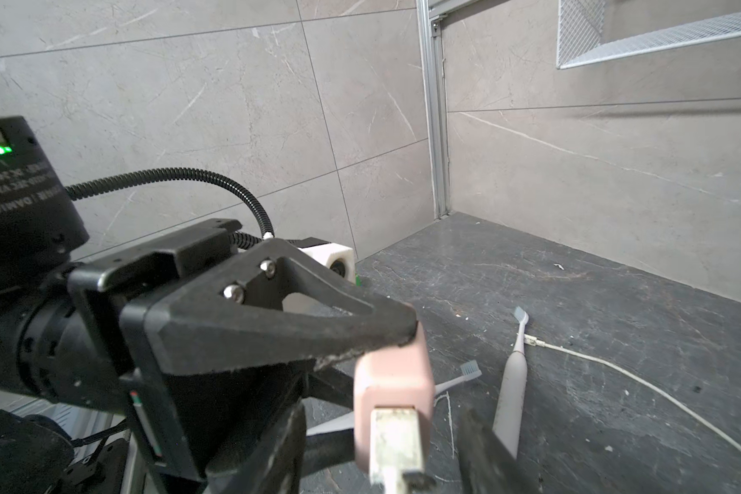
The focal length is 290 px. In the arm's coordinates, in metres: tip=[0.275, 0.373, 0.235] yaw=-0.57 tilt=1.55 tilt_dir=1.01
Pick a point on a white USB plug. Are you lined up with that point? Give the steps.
White USB plug: at (395, 437)
Going straight down, the gripper lands at: (386, 418)
Offset right in the image ≈ 0.004 m
Offset up in the image ≈ -0.010 m
Image right, in the arm's axes = (cos(yaw), sin(yaw)) = (cos(-0.57), sin(-0.57)) = (0.842, -0.540)
Image up, in the arm's axes = (-sin(yaw), cos(yaw)) = (0.540, 0.842)
Move = offset right × image right + offset up × image up = 0.004 × (0.842, -0.540) + (-0.010) × (0.540, 0.842) = (-0.002, -0.011) m
Target = tip + move = (0.275, 0.373) + (-0.002, -0.011) = (0.273, 0.362) m
Distance to move = √((-0.002)² + (-0.011)²) = 0.011 m
Lined up (within 0.02 m)? 0.011 < 0.02, so yes
